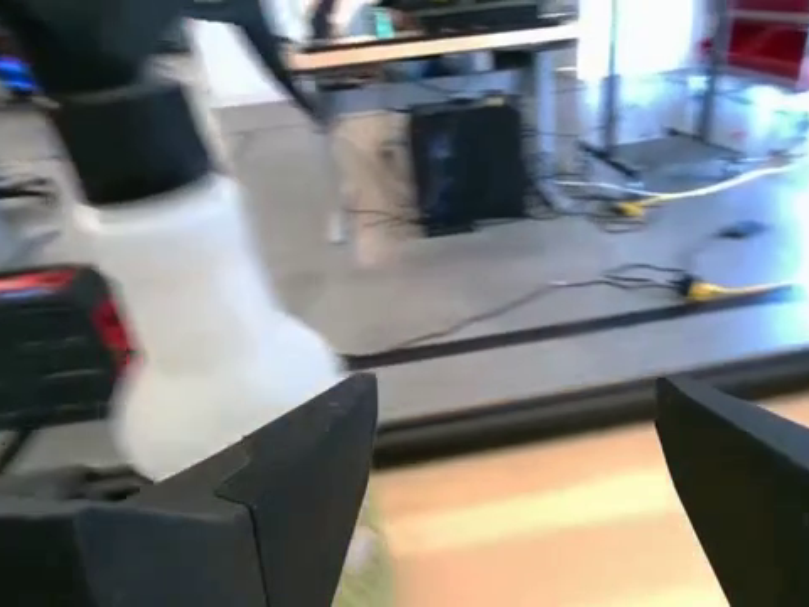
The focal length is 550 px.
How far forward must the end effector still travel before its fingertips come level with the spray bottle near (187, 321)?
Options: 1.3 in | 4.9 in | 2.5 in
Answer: 1.3 in
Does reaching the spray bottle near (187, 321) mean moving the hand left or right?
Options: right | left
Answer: left
